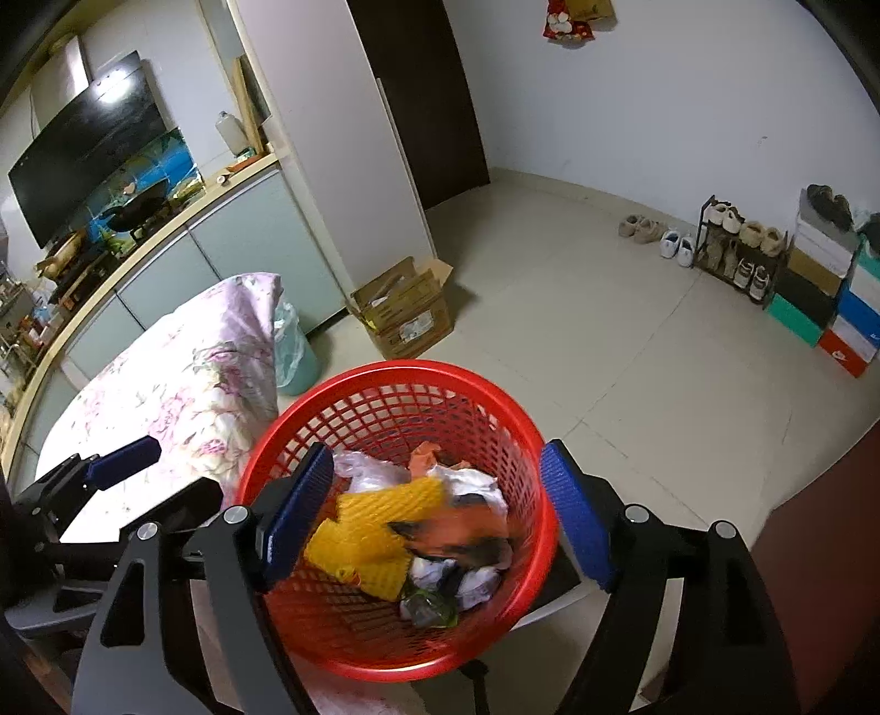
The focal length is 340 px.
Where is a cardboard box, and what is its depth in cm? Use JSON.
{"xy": [401, 306], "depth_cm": 104.8}
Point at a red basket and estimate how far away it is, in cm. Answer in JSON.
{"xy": [380, 411], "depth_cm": 26.3}
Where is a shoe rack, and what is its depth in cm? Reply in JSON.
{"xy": [710, 234], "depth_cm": 100.1}
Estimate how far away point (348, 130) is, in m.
0.78
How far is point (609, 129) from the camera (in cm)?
123.6
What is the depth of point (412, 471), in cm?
27.2
